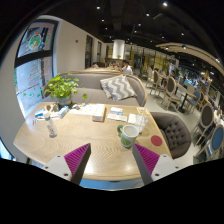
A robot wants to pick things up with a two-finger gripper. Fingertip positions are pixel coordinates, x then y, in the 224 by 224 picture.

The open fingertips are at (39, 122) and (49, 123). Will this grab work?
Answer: No

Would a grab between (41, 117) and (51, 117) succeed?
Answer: Yes

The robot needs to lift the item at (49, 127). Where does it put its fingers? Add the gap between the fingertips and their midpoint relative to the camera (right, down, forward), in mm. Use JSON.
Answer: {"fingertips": [[42, 117], [51, 116]], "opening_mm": 68, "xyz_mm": [-370, 30, 393]}

